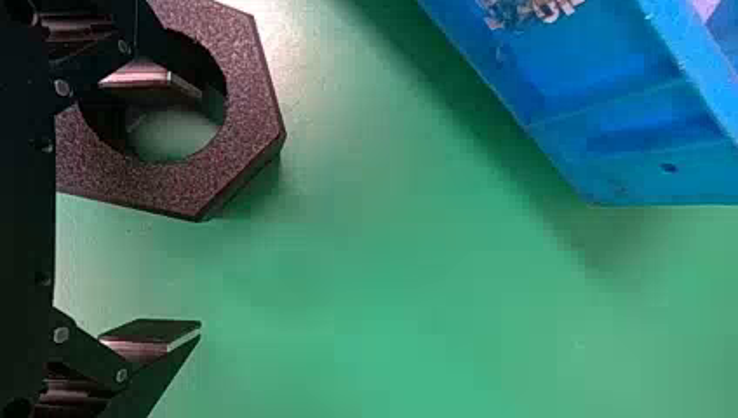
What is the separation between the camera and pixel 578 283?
261mm

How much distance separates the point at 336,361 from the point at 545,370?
144 mm

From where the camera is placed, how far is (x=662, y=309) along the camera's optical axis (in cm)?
28.0

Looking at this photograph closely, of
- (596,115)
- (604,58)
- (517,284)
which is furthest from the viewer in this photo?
(517,284)

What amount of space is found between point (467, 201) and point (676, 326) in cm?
19.9

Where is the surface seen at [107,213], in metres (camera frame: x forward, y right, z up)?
(0.193, -0.137, 0.000)

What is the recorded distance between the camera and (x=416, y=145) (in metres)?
0.234

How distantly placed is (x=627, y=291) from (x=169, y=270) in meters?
0.305

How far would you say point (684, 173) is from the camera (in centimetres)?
18.1

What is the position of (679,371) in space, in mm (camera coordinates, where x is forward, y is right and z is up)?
(283, 235, -121)

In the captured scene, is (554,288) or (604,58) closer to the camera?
(604,58)

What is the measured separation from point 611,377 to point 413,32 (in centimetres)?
27.6

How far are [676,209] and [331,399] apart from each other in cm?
28.8

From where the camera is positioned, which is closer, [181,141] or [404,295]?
[181,141]

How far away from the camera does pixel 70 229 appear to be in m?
0.190

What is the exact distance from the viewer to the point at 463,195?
0.241 meters

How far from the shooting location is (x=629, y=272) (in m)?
0.273

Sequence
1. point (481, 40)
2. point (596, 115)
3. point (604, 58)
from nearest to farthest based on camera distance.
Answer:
1. point (604, 58)
2. point (596, 115)
3. point (481, 40)

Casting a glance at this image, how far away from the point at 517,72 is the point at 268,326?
207mm

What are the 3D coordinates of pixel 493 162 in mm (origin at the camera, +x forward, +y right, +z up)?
(247, 81, 33)

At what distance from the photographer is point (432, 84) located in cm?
23.7

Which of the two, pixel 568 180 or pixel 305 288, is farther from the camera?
pixel 568 180

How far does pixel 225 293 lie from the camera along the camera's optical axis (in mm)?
207
